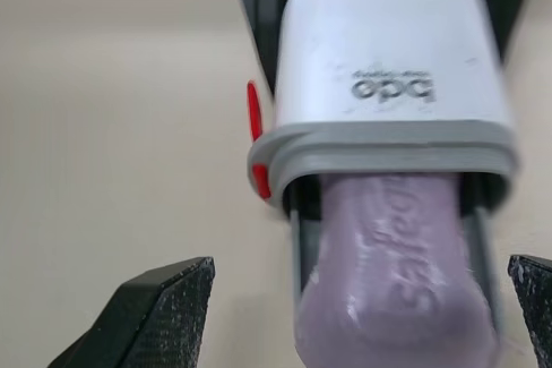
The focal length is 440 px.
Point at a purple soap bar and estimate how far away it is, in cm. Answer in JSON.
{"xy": [393, 323], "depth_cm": 8.6}
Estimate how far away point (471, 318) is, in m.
0.09
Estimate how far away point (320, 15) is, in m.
0.12
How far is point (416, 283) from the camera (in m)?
0.09
